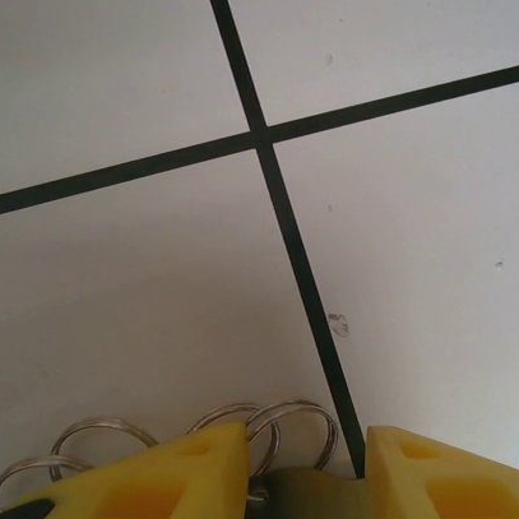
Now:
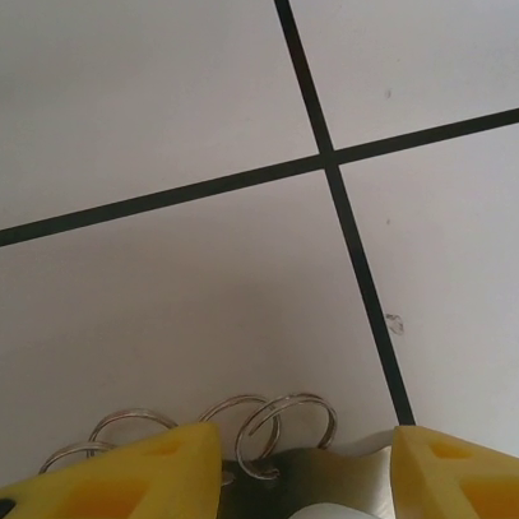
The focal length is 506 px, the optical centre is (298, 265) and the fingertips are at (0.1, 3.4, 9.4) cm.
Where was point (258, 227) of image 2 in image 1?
[183, 217]
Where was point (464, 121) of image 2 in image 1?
[414, 92]
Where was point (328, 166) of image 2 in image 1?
[260, 145]
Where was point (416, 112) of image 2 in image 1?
[360, 82]
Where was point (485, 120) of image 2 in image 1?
[436, 90]
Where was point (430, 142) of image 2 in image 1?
[375, 116]
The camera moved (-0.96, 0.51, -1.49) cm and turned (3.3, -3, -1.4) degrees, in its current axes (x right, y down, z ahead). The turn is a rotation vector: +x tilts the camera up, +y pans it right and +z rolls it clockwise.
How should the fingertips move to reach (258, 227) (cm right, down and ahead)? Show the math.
Match in image 1: (183, 217)
Lens distortion: small
Corrected for the turn = (183, 217) rotated by (-3.3, 3, 1.4) degrees = (212, 244)
Parallax in x = 212 - 258 = -46 px
Pixels from centre = 212 - 298 = -86 px
Depth = (focal length * move right - pixels from centre * move ahead) / parallax = (506 * (-0.96) - (-86) * (-1.49)) / (-46) = (-485.76 - 128.14) / (-46) = -613.9 / (-46) = 13.3 cm
Right of the camera = (x - centre x) * depth / focal length = (258 - 298) * 13.3 / 506 = -1.1 cm
Down from the camera = (y - centre y) * depth / focal length = (227 - 265) * 13.3 / 506 = -1.0 cm
Offset = (right, down, depth) - fingertips = (-1.1, -1.0, 13.3) - (0.1, 3.4, 9.4) = (-1.2, -4.4, 3.9) cm
Is that point where the fingertips would close? no
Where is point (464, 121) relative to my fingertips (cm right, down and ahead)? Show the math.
Match in image 1: (414, 92)
Lens distortion: small, but there's too little parallax to triangulate reliably
Depth by eye ~ 13.4 cm
Right of the camera = (x - centre x) * depth / focal length = (464 - 298) * 13.4 / 506 = 4.4 cm
Down from the camera = (y - centre y) * depth / focal length = (121 - 265) * 13.4 / 506 = -3.8 cm
Offset = (right, down, depth) - fingertips = (4.4, -3.8, 13.4) - (0.1, 3.4, 9.4) = (4.3, -7.2, 4.0) cm
Is that point where the fingertips would close? no
